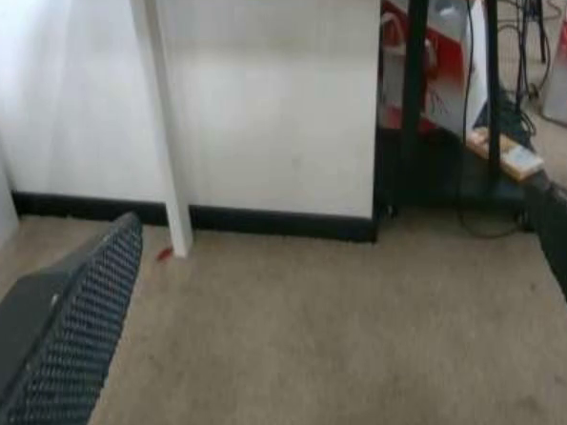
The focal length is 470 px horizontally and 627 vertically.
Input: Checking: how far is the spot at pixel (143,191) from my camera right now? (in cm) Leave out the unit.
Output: 113.7
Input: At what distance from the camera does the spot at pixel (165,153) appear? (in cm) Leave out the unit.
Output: 96.3
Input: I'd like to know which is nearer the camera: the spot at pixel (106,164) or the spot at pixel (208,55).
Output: spot at pixel (208,55)
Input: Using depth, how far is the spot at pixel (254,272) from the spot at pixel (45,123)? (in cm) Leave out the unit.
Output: 56.3
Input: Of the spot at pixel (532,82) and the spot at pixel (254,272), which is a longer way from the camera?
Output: spot at pixel (532,82)
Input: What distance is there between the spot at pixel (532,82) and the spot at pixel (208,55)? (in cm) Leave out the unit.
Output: 128.5
